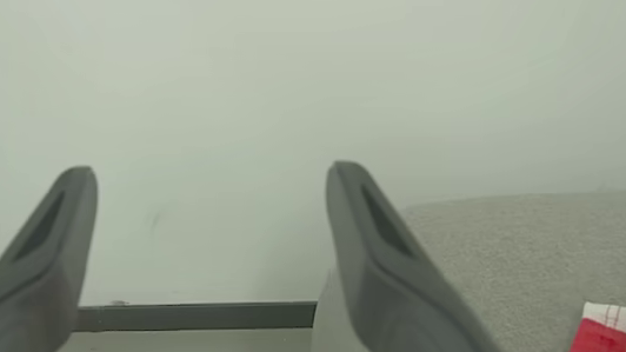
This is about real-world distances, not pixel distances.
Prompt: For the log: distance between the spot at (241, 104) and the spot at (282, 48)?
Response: approximately 8.1cm

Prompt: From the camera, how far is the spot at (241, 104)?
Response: approximately 70.1cm

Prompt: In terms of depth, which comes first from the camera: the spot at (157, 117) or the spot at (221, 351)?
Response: the spot at (157, 117)

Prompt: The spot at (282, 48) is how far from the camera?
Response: approximately 67.7cm

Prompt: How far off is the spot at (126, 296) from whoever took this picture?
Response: approximately 80.8cm

